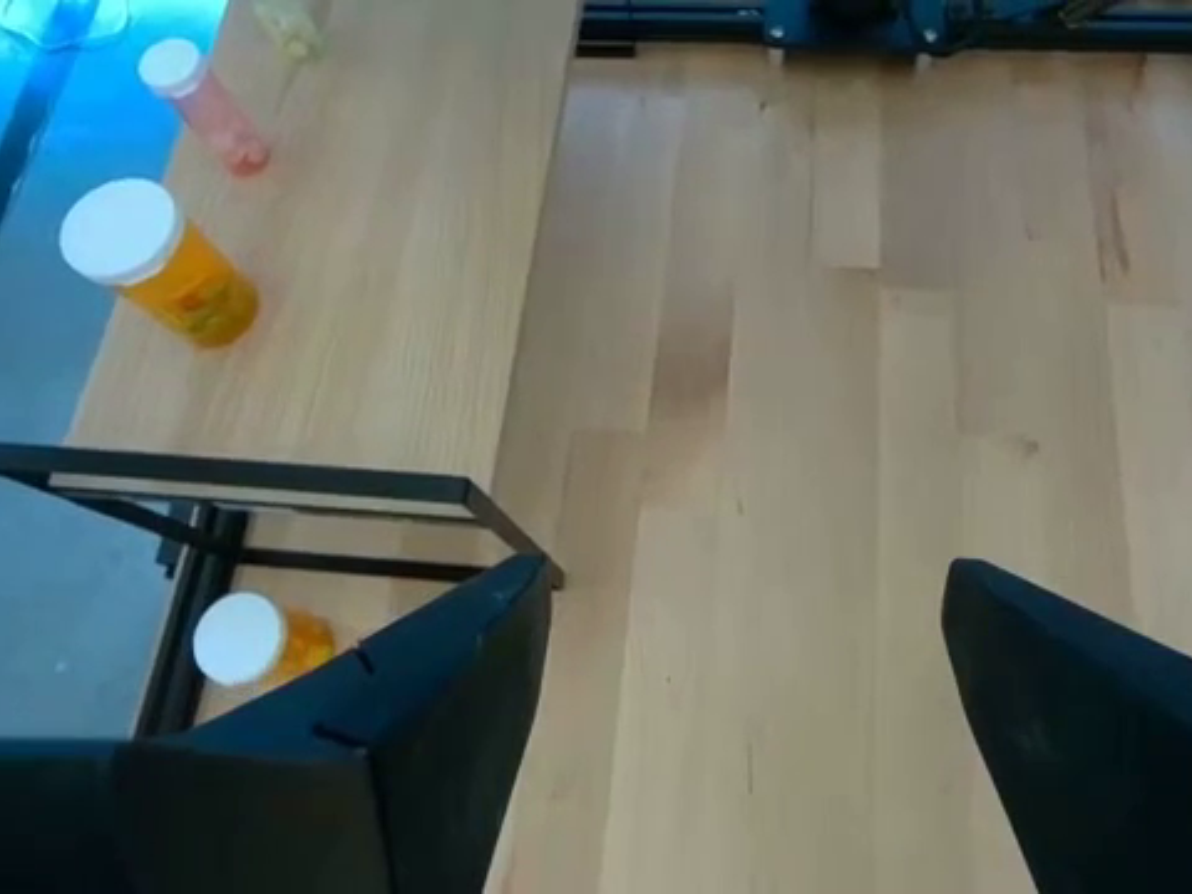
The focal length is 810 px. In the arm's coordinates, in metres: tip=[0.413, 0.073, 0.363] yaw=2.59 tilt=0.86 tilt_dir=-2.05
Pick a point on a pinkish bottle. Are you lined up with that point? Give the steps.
Pinkish bottle: at (177, 73)
Going straight down, the gripper lands at: (760, 823)
Gap right in the image ≈ -0.238 m
Gap up in the image ≈ 0.282 m
Image right, in the arm's axes = (cos(yaw), sin(yaw)) = (cos(2.59), sin(2.59)) = (-0.852, 0.524)
Image up, in the arm's axes = (-sin(yaw), cos(yaw)) = (-0.524, -0.852)
Move = gap right × image right + gap up × image up = -0.238 × (-0.852, 0.524) + 0.282 × (-0.524, -0.852) = (0.055, -0.365) m
Goal = tip + move = (0.413, 0.073) + (0.055, -0.365) = (0.468, -0.292) m
Length of the move = √(0.055² + (-0.365)²) = 0.369 m
Lined up (within 0.02 m)? 0.369 ≥ 0.02, so no
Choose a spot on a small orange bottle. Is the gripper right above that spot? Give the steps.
Small orange bottle: at (137, 249)
Going straight down, the gripper lands at: (760, 823)
Gap right in the image ≈ -0.235 m
Gap up in the image ≈ 0.190 m
Image right, in the arm's axes = (cos(yaw), sin(yaw)) = (cos(2.59), sin(2.59)) = (-0.852, 0.524)
Image up, in the arm's axes = (-sin(yaw), cos(yaw)) = (-0.524, -0.852)
Move = gap right × image right + gap up × image up = -0.235 × (-0.852, 0.524) + 0.190 × (-0.524, -0.852) = (0.101, -0.285) m
Goal = tip + move = (0.413, 0.073) + (0.101, -0.285) = (0.514, -0.212) m
Length of the move = √(0.101² + (-0.285)²) = 0.302 m
Lined up (within 0.02 m)? 0.302 ≥ 0.02, so no
